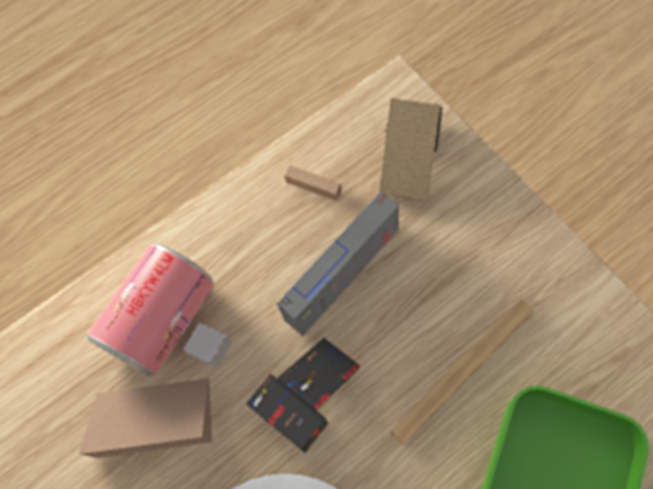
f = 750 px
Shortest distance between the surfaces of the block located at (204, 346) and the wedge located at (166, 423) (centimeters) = 1.0
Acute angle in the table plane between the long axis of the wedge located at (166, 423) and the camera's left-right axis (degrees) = 6
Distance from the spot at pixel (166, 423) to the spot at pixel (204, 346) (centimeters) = 7.8
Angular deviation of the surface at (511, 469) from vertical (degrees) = 90
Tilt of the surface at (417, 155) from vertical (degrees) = 56
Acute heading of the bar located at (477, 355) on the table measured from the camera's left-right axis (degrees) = 43
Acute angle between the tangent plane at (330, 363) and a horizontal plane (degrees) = 36
